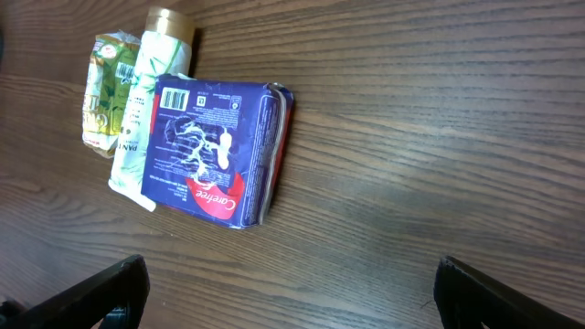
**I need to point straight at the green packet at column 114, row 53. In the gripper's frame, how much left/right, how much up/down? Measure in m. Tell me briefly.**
Move 0.189 m left and 0.047 m up.

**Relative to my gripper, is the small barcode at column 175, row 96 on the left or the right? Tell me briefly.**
Left!

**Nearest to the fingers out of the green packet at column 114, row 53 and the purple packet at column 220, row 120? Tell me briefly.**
The purple packet is the nearer one.

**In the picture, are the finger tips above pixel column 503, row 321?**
Yes.

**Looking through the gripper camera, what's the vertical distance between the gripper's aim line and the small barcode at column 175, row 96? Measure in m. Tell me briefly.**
A correction of 0.016 m up.

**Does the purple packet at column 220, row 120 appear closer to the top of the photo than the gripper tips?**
Yes.

